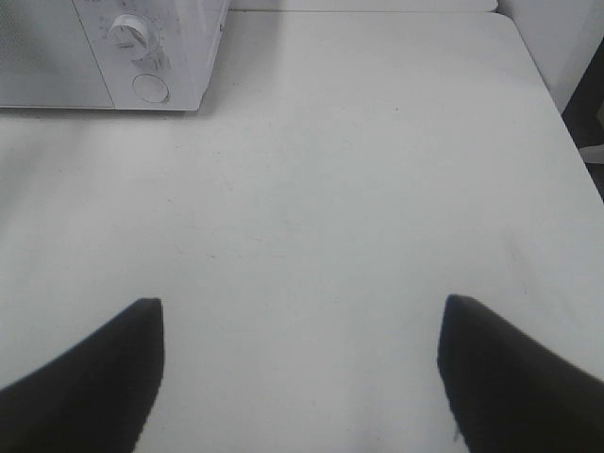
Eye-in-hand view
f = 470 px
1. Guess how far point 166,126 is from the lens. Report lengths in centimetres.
Close to 52.9 cm.
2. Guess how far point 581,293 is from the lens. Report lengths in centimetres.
Close to 39.6 cm.
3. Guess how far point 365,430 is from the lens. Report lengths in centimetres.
Close to 32.7 cm.
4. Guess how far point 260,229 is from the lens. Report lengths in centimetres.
Close to 43.7 cm.
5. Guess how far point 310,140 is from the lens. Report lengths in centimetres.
Close to 51.5 cm.
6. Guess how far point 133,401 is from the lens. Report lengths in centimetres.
Close to 9.9 cm.
